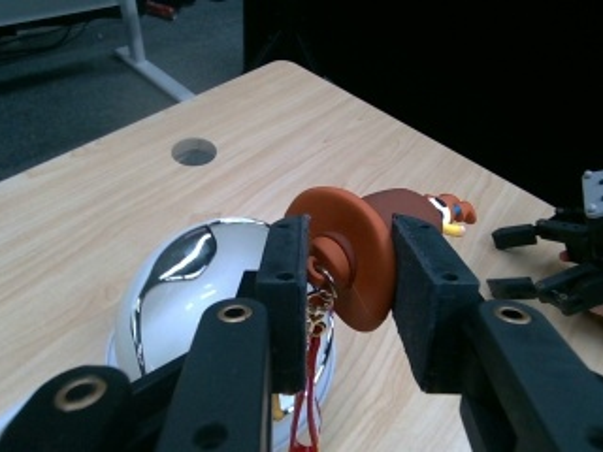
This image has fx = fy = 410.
- Next, the distance between the surface at 262,29 and the orange toy at pixel 360,255. (Unit: centimetres) No need to be exact.
- 141 centimetres
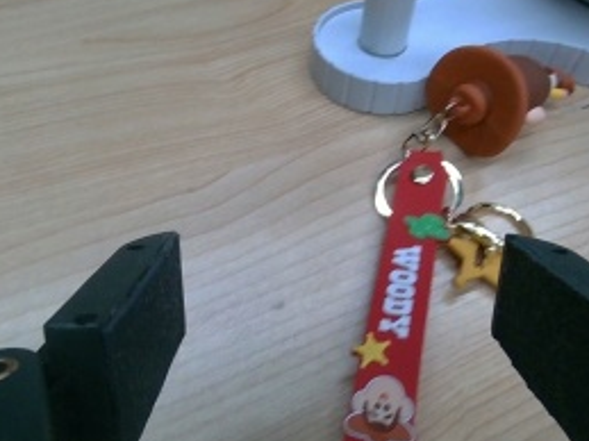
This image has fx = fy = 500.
- Next, the distance between the flat red rubber keychain strap at pixel 396,342 and the surface at 158,328. (Unit: centimetres) No need to be exact.
- 7 centimetres
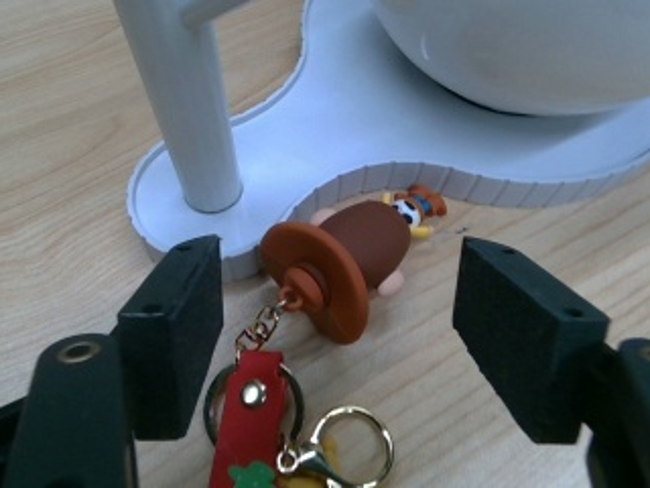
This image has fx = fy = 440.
- Next, the distance between the surface at 588,255 and the white stand at pixel 344,131. (Unit: centimetres) No need to be exact.
- 10 centimetres
